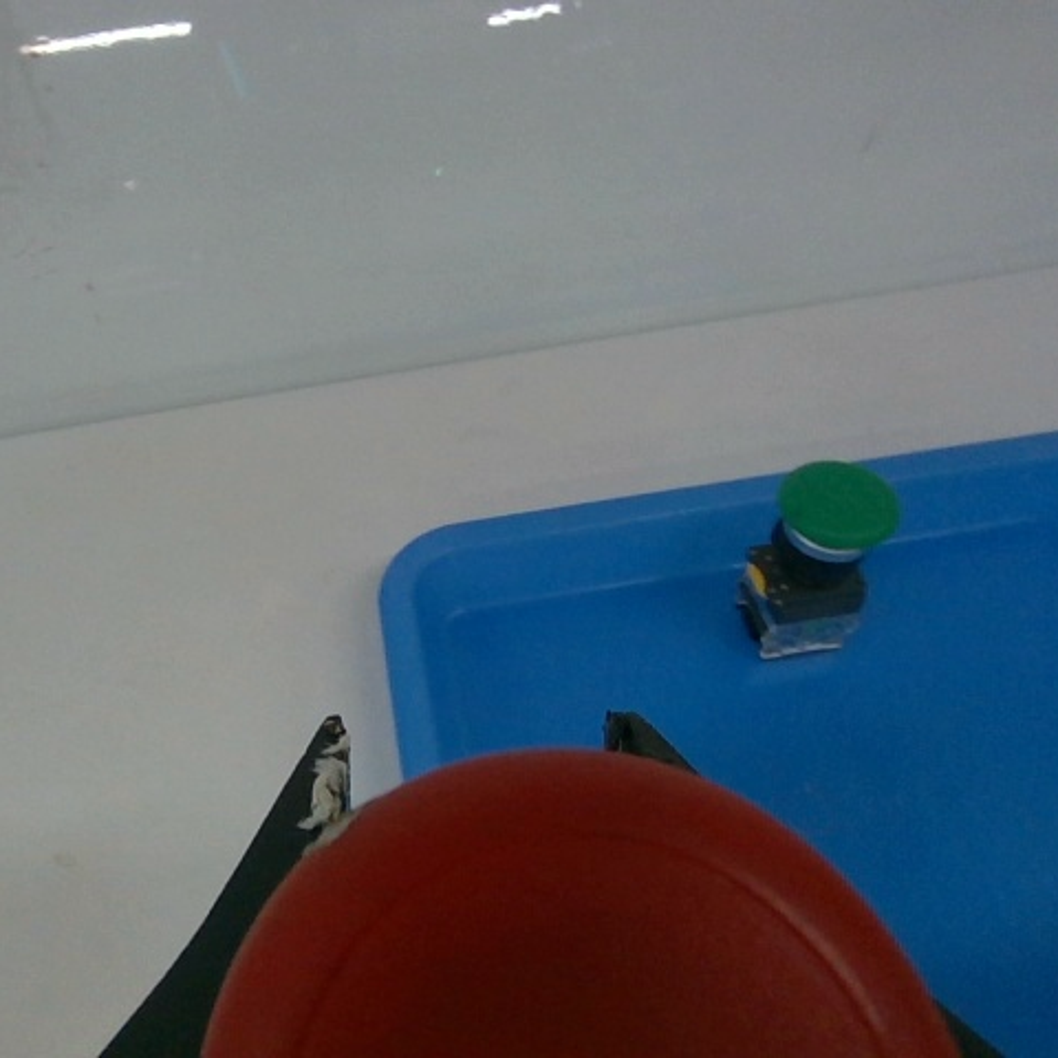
(1) how far is the green button from the camera along each axis (x right, y down, z forward)? give three numbers in millimeters.
Solution: (146, -17, 299)
